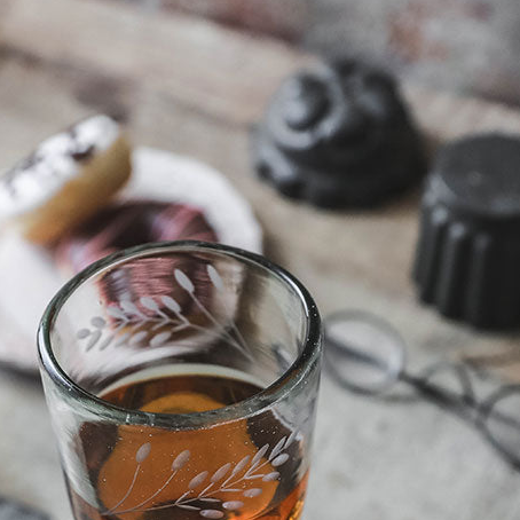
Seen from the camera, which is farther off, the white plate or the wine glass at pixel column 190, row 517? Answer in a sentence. Measured from the camera, the farther of the white plate and the wine glass at pixel column 190, row 517 is the white plate.
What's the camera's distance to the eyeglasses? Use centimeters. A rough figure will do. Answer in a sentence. The eyeglasses appear at a camera distance of 82 centimeters.
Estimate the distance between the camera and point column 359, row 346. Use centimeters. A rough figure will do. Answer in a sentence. In camera coordinates, point column 359, row 346 has a depth of 84 centimeters.
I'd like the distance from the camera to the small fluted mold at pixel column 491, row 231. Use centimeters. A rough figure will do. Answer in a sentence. Measured from the camera, the small fluted mold at pixel column 491, row 231 is 82 centimeters away.
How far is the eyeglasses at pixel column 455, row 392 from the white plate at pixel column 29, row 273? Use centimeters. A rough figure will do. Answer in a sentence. Between the eyeglasses at pixel column 455, row 392 and the white plate at pixel column 29, row 273, the distance is 16 centimeters.
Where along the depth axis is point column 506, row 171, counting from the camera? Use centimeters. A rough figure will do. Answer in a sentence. The distance from the camera to point column 506, row 171 comes out to 82 centimeters.
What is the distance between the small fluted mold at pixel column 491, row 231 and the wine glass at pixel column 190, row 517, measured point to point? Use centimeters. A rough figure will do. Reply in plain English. Straight-line distance, the small fluted mold at pixel column 491, row 231 to the wine glass at pixel column 190, row 517: 23 centimeters.
